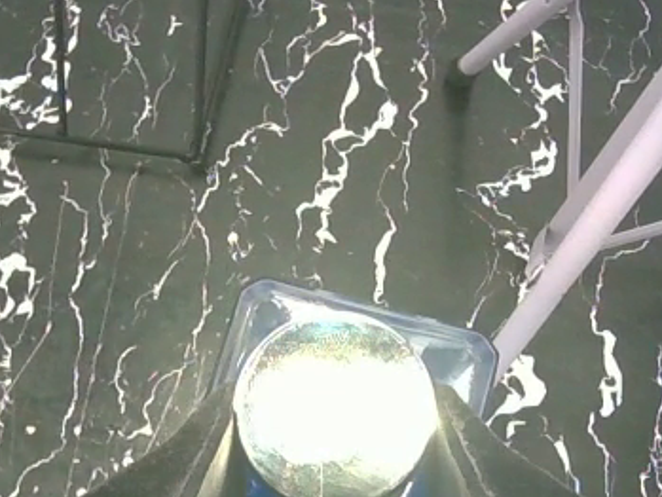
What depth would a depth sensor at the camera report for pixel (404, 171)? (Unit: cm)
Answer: 48.2 cm
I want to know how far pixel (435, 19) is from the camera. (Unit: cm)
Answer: 52.6 cm
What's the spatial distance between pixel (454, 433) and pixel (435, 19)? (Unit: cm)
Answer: 45.7 cm
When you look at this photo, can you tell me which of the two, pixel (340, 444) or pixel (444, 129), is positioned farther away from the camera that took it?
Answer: pixel (444, 129)
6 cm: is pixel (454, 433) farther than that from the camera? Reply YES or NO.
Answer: YES
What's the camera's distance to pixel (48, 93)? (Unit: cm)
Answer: 50.1 cm
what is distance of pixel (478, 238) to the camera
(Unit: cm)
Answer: 46.6 cm
